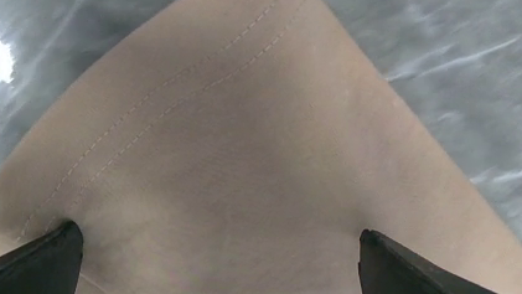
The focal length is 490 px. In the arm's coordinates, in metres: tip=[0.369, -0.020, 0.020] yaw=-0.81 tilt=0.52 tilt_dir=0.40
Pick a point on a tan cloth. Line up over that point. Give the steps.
Tan cloth: pixel (223, 155)
Spot straight below the gripper: (214, 225)
Error right in the image ≈ 0.003 m
Error up in the image ≈ 0.023 m
Image right, in the arm's axes = (cos(yaw), sin(yaw)) = (cos(-0.81), sin(-0.81)) = (0.689, -0.724)
Image up, in the arm's axes = (-sin(yaw), cos(yaw)) = (0.724, 0.689)
Move = error right × image right + error up × image up = 0.003 × (0.689, -0.724) + 0.023 × (0.724, 0.689) = (0.019, 0.014) m
Target = tip + move = (0.369, -0.020) + (0.019, 0.014) = (0.388, -0.006) m
Length of the move = √(0.019² + 0.014²) = 0.024 m
Lined up before moving (within 0.02 m)? 0.024 ≥ 0.02, so no
